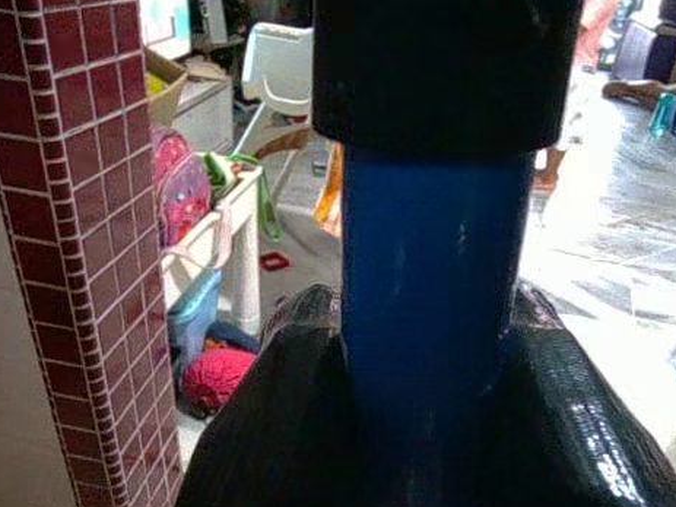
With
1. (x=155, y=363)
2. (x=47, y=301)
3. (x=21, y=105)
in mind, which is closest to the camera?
(x=21, y=105)

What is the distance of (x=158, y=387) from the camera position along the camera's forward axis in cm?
79.1

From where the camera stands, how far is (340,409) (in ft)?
0.22

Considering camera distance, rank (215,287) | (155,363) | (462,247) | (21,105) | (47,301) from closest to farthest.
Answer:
1. (462,247)
2. (21,105)
3. (47,301)
4. (155,363)
5. (215,287)

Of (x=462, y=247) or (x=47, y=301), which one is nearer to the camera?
(x=462, y=247)

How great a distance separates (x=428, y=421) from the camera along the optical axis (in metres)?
0.07

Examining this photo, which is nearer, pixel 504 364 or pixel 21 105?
pixel 504 364

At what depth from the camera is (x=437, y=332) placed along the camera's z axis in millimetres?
61

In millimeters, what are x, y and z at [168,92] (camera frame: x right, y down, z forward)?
(-289, -273, 1034)

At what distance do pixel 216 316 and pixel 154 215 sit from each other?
0.61 m

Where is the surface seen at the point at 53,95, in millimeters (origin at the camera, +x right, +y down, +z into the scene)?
(-237, -131, 506)

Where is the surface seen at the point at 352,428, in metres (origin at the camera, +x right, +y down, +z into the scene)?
(0.002, 0.021, 0.069)

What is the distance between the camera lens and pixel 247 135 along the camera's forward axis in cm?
125.4

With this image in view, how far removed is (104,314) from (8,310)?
0.10 m

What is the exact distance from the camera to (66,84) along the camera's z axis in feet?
1.70

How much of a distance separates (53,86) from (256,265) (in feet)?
2.52

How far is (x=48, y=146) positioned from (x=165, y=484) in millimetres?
554

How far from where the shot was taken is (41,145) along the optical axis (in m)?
0.52

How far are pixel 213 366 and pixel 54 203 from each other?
0.66m

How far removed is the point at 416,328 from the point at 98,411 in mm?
682

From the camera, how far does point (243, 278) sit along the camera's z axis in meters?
1.24

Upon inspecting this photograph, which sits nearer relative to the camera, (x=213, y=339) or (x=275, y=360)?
(x=275, y=360)

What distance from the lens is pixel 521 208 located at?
0.06m
